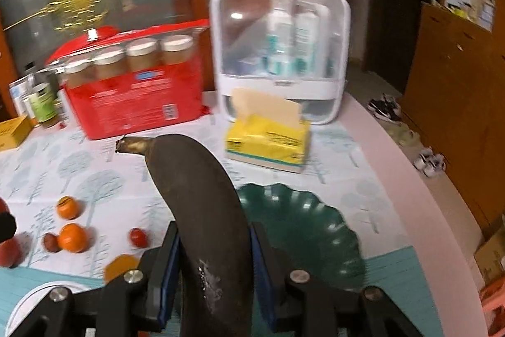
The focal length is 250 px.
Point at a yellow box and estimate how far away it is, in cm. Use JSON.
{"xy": [8, 134], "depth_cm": 53.2}
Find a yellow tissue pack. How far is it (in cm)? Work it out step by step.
Location: (256, 139)
Opposite edges: (226, 136), (307, 147)
Apparent size = sqrt((307 - 226)^2 + (147 - 136)^2) = 82 px
Actual size: about 13.5 cm
Distance from the camera = focal length * actual size / apparent size = 250 * 13.5 / 82 = 41.2 cm
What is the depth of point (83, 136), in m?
0.554
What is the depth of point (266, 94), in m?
0.442
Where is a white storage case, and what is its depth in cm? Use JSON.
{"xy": [240, 13], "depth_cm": 40.4}
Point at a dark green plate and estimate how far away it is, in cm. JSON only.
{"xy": [311, 231], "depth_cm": 31.3}
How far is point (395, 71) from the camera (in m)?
2.026
